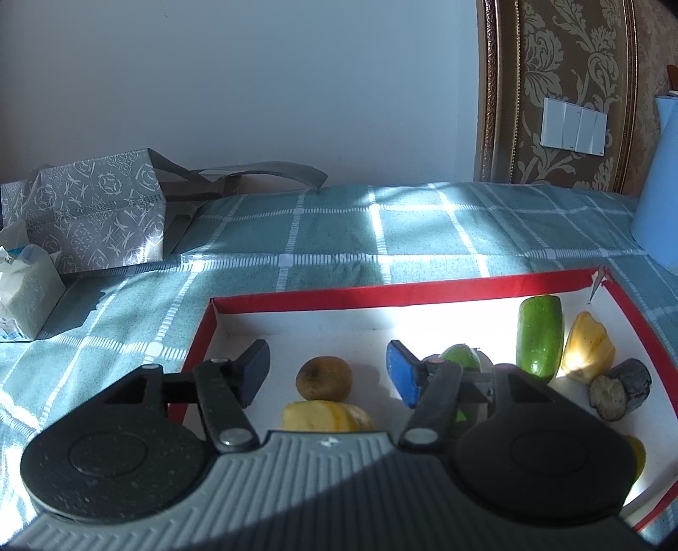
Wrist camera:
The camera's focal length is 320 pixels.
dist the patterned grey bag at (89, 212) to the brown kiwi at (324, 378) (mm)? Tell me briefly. That's roughly 317 millimetres.
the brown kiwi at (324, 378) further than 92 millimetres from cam yes
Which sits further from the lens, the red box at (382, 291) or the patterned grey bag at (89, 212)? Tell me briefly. The patterned grey bag is deeper.
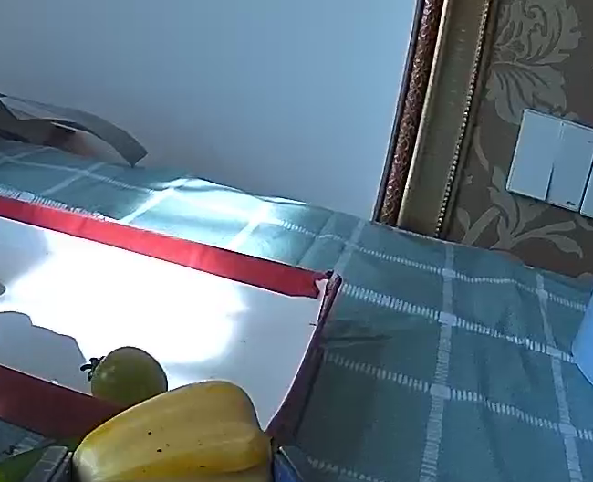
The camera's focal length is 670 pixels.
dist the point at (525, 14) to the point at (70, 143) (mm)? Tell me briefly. That's roughly 548 millimetres.
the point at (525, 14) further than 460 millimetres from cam yes
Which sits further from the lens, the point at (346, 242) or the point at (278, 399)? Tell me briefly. The point at (346, 242) is deeper.
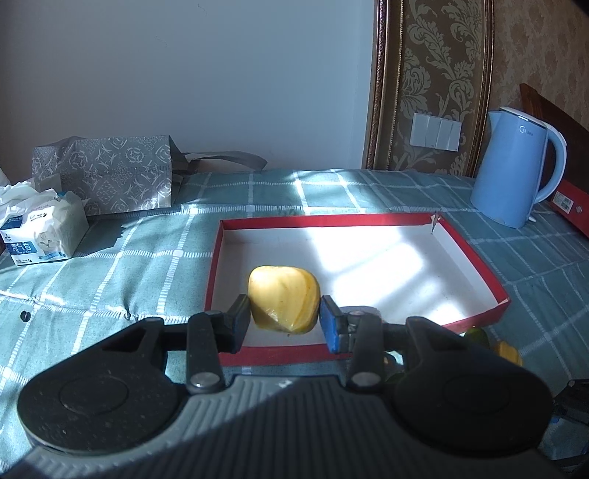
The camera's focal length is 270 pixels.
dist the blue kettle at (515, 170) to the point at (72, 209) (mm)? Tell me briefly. That's roughly 774 millimetres.
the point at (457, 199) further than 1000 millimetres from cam no
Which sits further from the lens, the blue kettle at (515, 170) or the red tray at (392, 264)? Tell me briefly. The blue kettle is deeper.
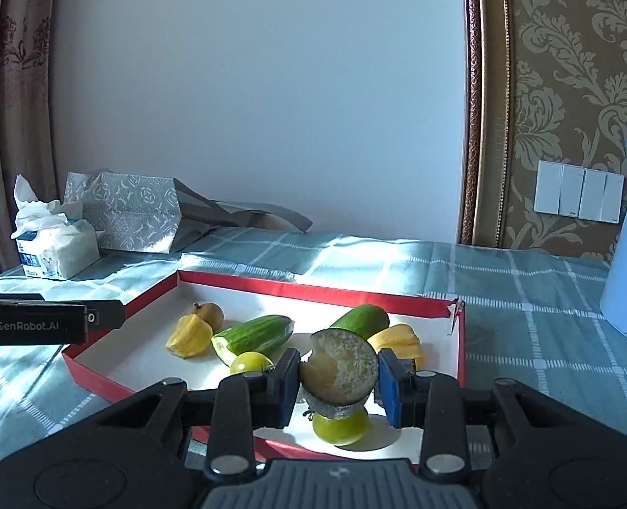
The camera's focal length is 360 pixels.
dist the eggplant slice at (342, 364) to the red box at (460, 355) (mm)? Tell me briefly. That's roughly 162 millimetres.
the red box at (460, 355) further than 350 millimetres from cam no
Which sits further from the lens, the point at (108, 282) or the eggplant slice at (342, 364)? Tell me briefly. The point at (108, 282) is deeper.
